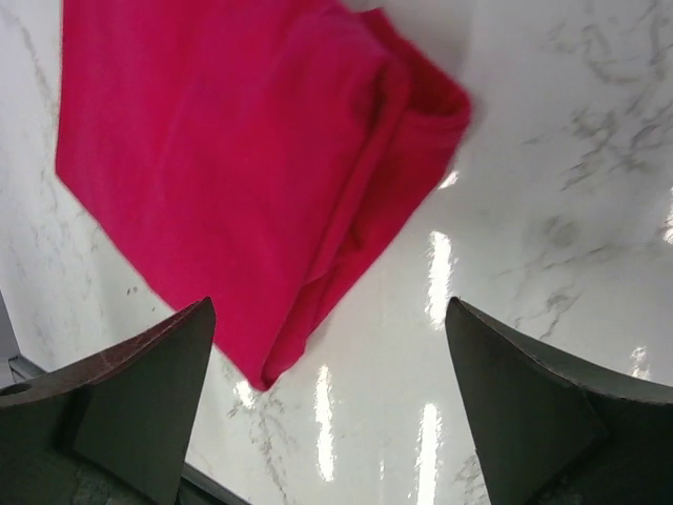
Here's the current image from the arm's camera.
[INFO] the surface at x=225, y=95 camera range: 0.21 meters.
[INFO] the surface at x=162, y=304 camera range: 0.34 meters.
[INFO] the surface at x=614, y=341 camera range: 0.17 meters.
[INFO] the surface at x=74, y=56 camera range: 0.28 meters.
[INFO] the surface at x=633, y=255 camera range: 0.15 meters.
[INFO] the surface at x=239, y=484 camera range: 0.36 meters.
